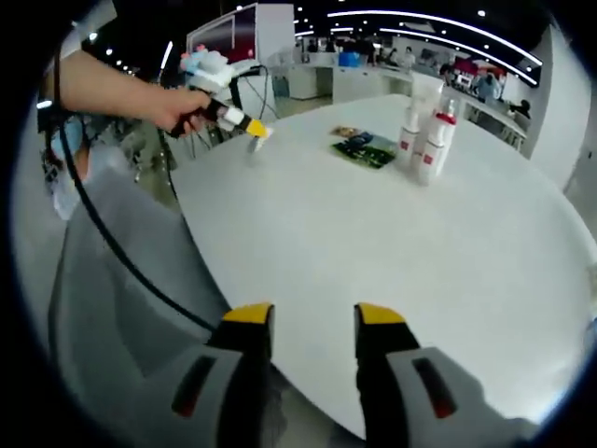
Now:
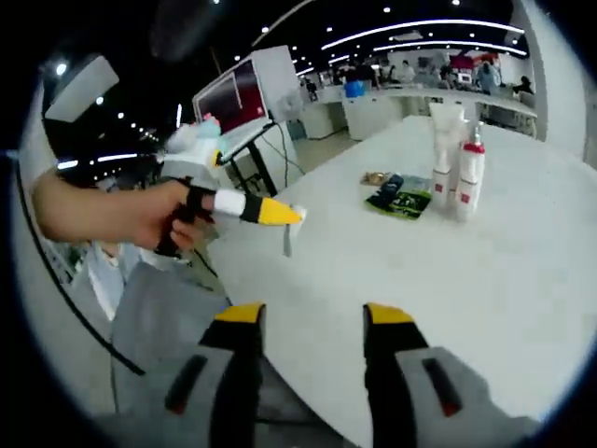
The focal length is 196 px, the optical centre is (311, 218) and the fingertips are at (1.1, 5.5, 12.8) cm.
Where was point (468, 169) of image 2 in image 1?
[436, 134]
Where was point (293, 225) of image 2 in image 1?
[260, 139]
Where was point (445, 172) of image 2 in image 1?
[413, 132]
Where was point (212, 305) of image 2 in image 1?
[169, 224]
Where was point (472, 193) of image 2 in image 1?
[436, 156]
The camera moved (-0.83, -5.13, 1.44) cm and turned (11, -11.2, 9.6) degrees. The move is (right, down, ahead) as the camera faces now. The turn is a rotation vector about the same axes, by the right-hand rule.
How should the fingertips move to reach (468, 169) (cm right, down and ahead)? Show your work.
Same point in image 1: (436, 134)
Lens distortion: too large to triangulate
Estimated depth: about 21.0 cm
Right of the camera: about 22.8 cm
Down from the camera: about -7.1 cm
From the fingertips = (right, down, depth) - fingertips = (22.8, -7.1, 21.0) - (1.1, 5.5, 12.8) = (21.7, -12.6, 8.2) cm
Between the fingers? no
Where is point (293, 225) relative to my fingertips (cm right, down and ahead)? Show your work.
Same point in image 1: (260, 139)
Lens distortion: too large to triangulate
Estimated depth: about 22.5 cm
Right of the camera = (x - centre x) * depth / focal length = (293 - 311) * 22.5 / 196 = -2.1 cm
Down from the camera = (y - centre y) * depth / focal length = (225 - 218) * 22.5 / 196 = 0.8 cm
From the fingertips = (right, down, depth) - fingertips = (-2.1, 0.8, 22.5) - (1.1, 5.5, 12.8) = (-3.2, -4.7, 9.7) cm
Between the fingers? no
